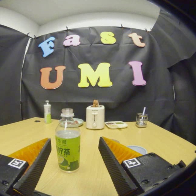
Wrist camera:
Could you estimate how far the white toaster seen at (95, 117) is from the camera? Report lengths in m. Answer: It's roughly 0.618 m from the lens.
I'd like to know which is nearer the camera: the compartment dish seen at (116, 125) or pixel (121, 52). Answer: It's the compartment dish seen at (116, 125).
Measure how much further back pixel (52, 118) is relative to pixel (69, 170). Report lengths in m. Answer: 0.743 m farther.
